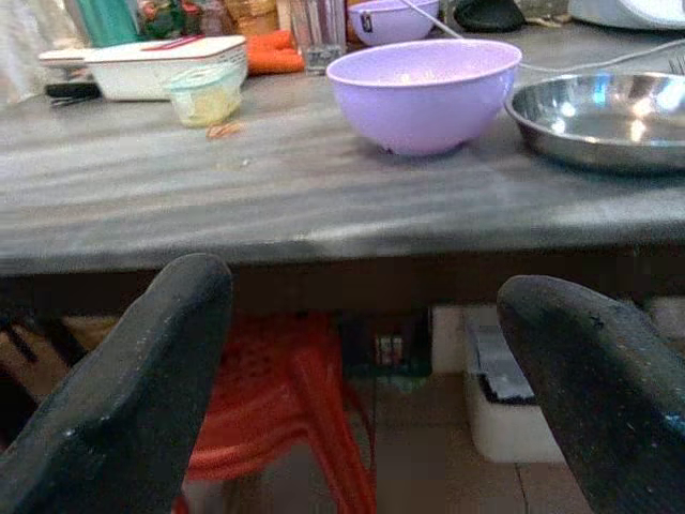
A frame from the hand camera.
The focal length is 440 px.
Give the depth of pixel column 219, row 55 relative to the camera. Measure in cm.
Roughly 52.2 cm.
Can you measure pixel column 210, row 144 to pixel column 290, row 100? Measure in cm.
Roughly 13.7 cm.
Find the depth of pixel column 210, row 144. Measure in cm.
Roughly 42.0 cm.
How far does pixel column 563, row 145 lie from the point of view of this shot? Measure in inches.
Roughly 10.9 in.
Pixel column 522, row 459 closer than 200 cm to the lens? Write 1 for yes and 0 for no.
1
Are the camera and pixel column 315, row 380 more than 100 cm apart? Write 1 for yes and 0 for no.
0
